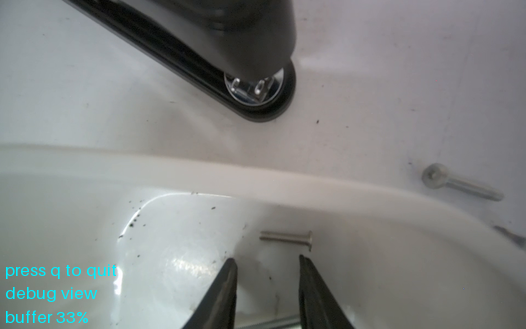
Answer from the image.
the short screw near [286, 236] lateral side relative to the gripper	Right.
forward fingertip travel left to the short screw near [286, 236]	8 millimeters.
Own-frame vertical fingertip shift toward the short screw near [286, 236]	Up.
